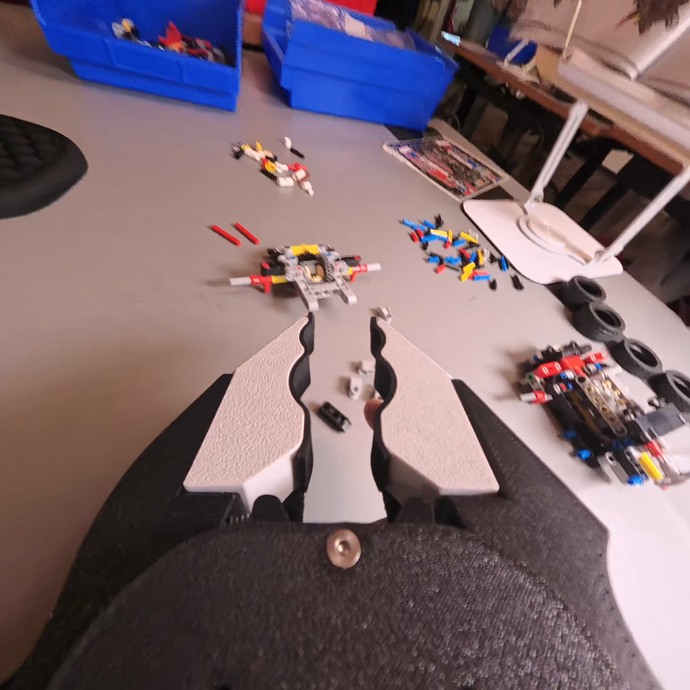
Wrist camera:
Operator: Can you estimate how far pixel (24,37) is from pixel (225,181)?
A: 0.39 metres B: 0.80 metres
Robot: A
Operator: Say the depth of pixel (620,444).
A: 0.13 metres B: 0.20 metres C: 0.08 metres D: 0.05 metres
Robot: B
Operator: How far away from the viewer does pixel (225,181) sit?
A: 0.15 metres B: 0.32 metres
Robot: B
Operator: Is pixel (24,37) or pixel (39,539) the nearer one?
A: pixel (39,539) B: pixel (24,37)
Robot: A
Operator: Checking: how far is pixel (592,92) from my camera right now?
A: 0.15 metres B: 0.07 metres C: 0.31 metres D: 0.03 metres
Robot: C
